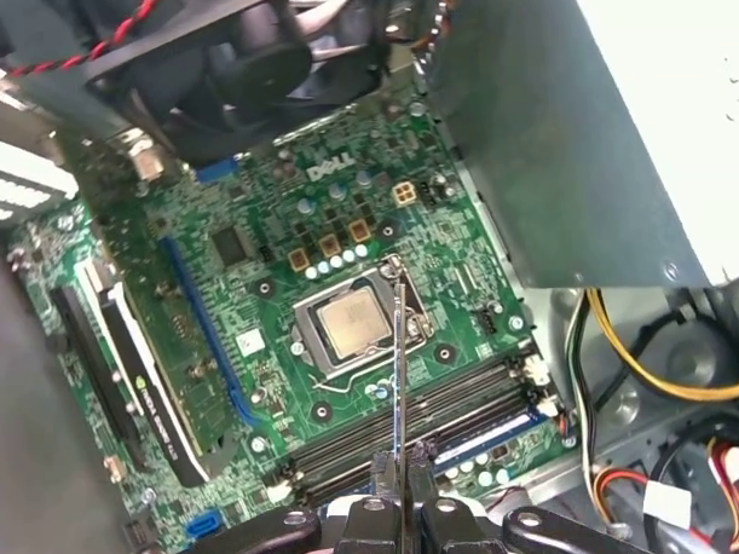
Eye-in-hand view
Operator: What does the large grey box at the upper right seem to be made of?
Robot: It seems to be made of metal.
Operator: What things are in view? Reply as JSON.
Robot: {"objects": ["motherboard", "processor", "CPU socket", "memory slots", "fan", "graphics card", "cables", "metal computer case", "gripper"]}
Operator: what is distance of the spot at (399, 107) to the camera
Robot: approximately 27.0 cm
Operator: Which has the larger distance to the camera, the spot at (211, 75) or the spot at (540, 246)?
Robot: the spot at (540, 246)
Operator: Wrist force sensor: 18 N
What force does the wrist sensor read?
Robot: The wrist force sensor reads 18 N.
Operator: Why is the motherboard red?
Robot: It isn't red; it's green.
